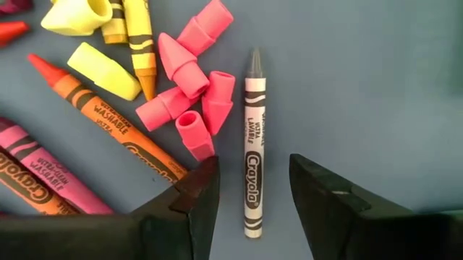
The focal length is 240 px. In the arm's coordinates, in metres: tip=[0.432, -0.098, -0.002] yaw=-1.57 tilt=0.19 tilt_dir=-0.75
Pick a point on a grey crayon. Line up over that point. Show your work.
Grey crayon: pixel (252, 156)
Going straight down, the gripper lands at: (252, 169)
Offset right in the picture: about -0.002 m
Offset up in the picture: about 0.009 m
Picture right, in the arm's axes = (cos(yaw), sin(yaw)) = (cos(-1.57), sin(-1.57)) = (0.001, -1.000)
Picture up, in the arm's axes = (-sin(yaw), cos(yaw)) = (1.000, 0.001)
Move = offset right * picture right + offset up * picture up = -0.002 * (0.001, -1.000) + 0.009 * (1.000, 0.001) = (0.009, 0.002) m
Goal = tip + move = (0.432, -0.098) + (0.009, 0.002) = (0.441, -0.096) m
Length of the move = sqrt(0.009^2 + 0.002^2) = 0.009 m
Lined up already (within 0.02 m)? 0.009 < 0.02, so yes
